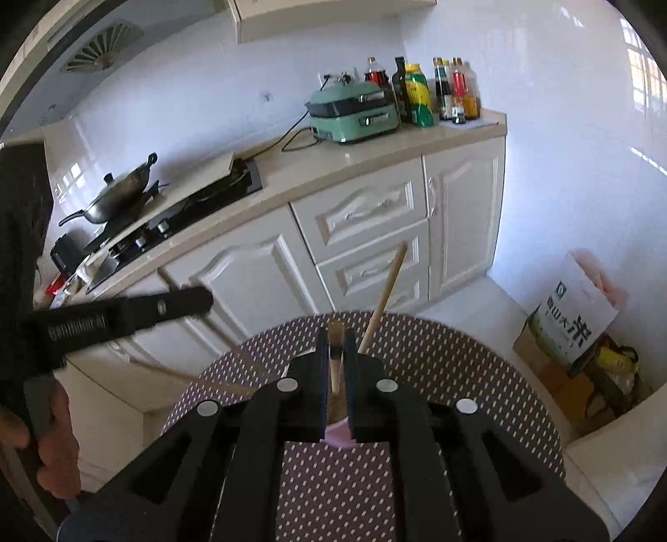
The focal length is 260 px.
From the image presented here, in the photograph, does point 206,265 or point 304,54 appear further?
point 304,54

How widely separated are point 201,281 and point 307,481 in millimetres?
604

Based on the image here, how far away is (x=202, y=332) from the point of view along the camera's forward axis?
0.780 metres

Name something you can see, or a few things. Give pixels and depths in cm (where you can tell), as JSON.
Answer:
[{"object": "hob", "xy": [179, 217], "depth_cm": 67.2}, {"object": "wok", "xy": [117, 196]}, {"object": "rice bag", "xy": [575, 317]}]

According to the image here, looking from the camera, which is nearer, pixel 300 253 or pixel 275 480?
pixel 275 480

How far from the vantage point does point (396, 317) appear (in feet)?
1.171

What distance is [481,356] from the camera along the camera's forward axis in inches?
10.77

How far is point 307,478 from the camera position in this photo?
0.222 metres

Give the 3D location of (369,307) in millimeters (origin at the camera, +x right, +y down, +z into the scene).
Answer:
(137, 131, 968)

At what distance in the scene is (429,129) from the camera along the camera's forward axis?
709 millimetres

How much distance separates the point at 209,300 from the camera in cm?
14.7

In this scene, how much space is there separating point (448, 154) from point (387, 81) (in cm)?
46.5

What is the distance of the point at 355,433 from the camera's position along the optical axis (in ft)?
0.216

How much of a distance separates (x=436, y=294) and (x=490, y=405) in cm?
91.0

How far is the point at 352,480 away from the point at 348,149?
2.554 feet

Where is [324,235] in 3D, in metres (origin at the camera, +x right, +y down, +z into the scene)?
(-0.025, -0.103, 0.716)

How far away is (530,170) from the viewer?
649 mm
